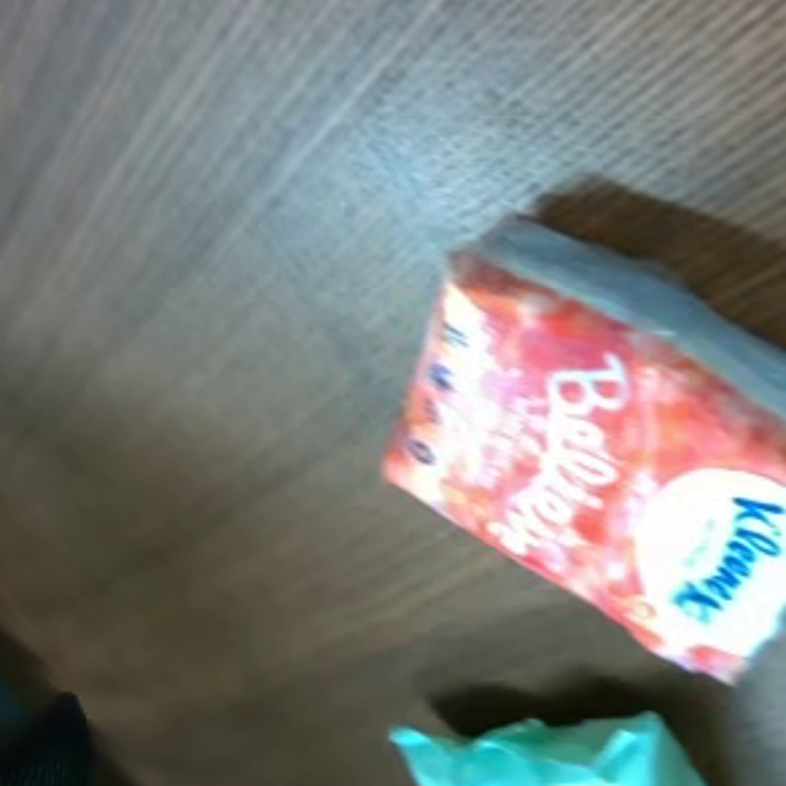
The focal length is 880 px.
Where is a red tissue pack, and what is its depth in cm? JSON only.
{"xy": [631, 469], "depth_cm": 13.7}
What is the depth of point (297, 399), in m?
0.207
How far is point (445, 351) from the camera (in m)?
0.143
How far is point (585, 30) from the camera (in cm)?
14.2
